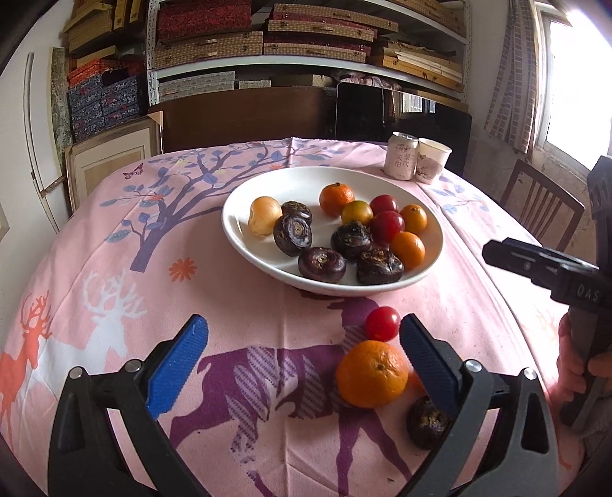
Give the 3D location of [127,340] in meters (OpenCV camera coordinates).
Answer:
(-0.153, 0.077, 0.153)

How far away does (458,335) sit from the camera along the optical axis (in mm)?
174

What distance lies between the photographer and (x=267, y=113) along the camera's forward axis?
3.251 ft

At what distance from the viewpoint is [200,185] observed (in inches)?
14.27

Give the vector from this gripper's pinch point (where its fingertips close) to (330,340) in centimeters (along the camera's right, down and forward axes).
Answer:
(2.2, 3.5, 4.5)

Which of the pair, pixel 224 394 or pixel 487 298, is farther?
pixel 487 298

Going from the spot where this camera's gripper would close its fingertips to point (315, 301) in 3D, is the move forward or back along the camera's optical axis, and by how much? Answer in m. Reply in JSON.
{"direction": "forward", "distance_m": 0.073}

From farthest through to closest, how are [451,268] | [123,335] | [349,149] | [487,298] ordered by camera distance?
[349,149] → [451,268] → [487,298] → [123,335]

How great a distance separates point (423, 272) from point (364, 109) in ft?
3.61

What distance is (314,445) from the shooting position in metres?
0.11

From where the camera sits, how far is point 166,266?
0.731 ft

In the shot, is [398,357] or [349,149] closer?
[398,357]

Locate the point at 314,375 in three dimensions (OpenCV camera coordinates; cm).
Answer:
(0.8, 8.9, 15.2)

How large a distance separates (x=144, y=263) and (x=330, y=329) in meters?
0.21

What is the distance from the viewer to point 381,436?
0.375 feet

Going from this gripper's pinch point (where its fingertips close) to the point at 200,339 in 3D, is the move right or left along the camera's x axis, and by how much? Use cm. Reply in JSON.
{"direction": "left", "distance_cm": 4.9}

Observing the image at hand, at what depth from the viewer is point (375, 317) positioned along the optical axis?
6.57 inches

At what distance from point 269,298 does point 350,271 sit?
0.256 feet

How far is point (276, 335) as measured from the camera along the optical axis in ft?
0.58

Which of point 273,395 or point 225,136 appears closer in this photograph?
point 273,395

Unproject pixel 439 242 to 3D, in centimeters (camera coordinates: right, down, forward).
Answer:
(14.6, -1.0, 22.3)

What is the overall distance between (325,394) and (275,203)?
0.594 ft

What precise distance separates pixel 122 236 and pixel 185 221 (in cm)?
9.8

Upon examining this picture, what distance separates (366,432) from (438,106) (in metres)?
1.51

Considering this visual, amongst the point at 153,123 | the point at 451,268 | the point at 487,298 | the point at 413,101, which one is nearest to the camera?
the point at 487,298

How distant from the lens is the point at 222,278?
215 millimetres

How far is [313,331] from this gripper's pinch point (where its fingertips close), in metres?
0.06
